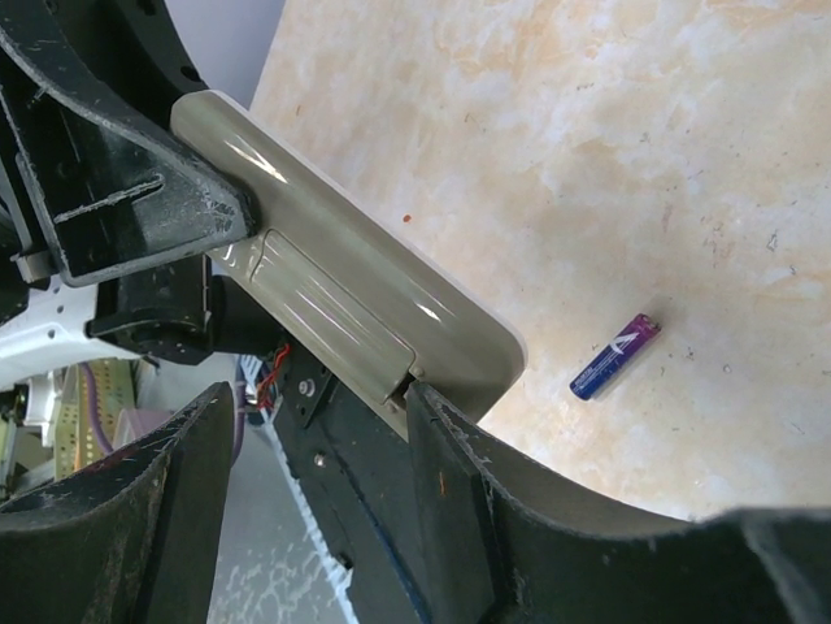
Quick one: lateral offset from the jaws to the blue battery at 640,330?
right: 4.9 inches
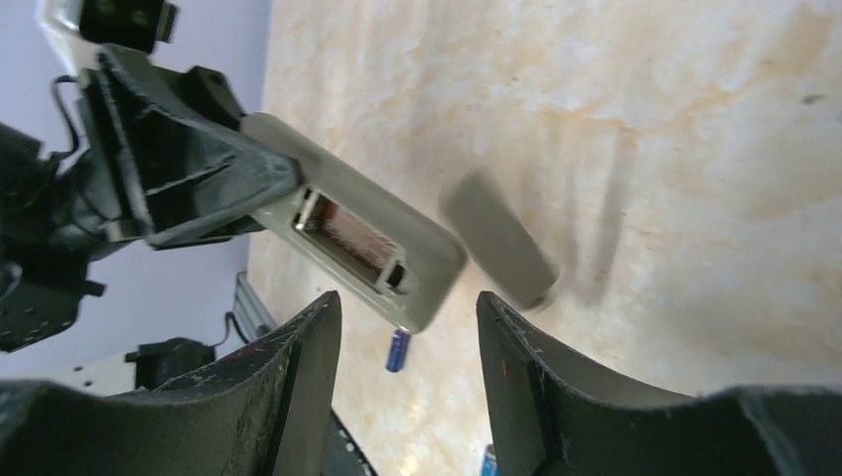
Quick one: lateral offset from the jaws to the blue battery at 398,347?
left: 0.4 inches
